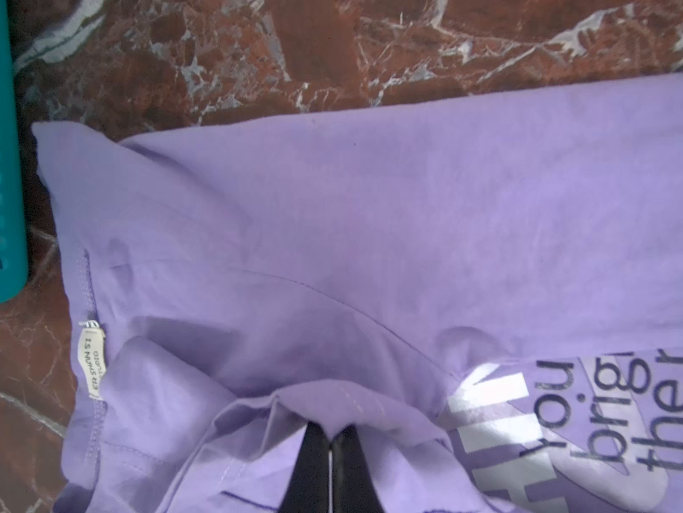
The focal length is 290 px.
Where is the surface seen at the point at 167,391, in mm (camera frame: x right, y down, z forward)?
(-81, 59, 131)

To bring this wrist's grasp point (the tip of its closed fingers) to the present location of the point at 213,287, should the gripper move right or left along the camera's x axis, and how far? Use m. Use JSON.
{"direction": "left", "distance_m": 0.058}

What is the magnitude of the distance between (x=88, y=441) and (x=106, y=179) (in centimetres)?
13.9

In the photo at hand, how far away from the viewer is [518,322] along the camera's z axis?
0.120 meters

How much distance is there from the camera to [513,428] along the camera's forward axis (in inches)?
4.94

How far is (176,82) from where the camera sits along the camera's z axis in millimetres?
142

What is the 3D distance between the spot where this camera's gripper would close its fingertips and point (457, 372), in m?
0.061

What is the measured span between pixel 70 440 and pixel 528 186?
26.6 cm

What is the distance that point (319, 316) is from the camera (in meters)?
0.131

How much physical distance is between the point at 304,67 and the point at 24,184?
17.6cm

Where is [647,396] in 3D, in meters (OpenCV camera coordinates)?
(0.119, 0.051, 0.117)

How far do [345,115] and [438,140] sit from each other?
1.55 inches

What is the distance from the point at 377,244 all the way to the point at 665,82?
11.3 cm

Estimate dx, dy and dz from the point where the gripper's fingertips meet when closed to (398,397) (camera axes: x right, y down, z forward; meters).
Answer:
(0.029, 0.007, 0.033)

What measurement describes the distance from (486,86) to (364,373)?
0.408 ft

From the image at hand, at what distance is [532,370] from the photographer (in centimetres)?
12.3

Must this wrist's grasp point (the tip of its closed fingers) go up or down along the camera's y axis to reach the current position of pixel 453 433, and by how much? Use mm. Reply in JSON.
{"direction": "down", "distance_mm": 23}

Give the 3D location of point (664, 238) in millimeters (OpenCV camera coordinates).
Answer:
(118, -6, 109)

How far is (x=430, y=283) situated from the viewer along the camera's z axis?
0.123 metres

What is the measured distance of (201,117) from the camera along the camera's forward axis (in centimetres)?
14.1

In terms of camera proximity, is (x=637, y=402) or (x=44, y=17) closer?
(x=637, y=402)

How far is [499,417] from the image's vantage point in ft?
0.414

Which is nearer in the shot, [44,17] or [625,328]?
[625,328]

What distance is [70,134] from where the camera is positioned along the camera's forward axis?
0.417 ft

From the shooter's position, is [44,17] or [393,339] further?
[44,17]
